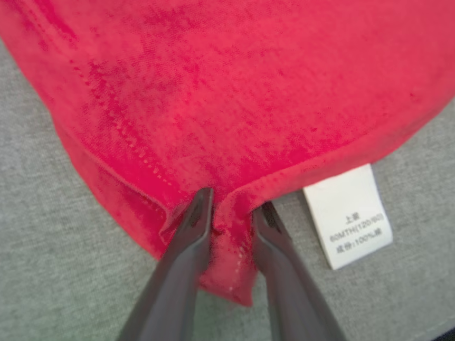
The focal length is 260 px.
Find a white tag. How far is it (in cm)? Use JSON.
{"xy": [344, 201], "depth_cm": 9.2}
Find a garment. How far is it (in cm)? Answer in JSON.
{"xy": [241, 96], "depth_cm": 9.1}
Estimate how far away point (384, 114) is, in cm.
9.8
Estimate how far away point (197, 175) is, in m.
0.09
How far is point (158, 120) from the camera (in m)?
0.09
